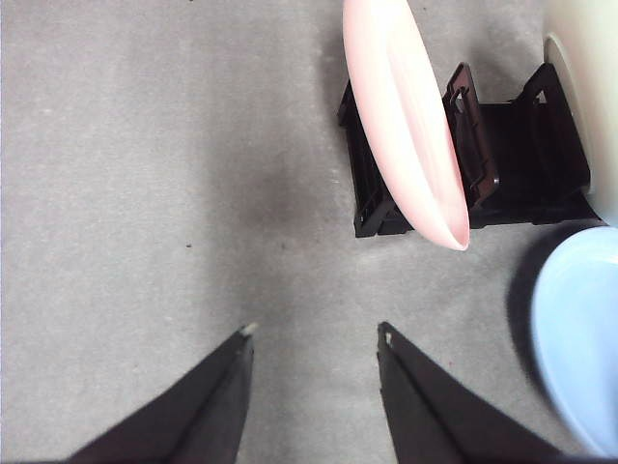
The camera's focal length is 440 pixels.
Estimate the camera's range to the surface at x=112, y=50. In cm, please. 39.4 centimeters
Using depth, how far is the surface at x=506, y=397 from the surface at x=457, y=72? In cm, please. 25.9 centimeters
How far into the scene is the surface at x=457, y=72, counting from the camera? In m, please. 0.358 meters
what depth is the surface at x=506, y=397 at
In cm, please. 33.6 centimeters
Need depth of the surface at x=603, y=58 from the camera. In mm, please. 256 millimeters
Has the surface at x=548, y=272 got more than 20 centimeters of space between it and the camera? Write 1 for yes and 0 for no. 1
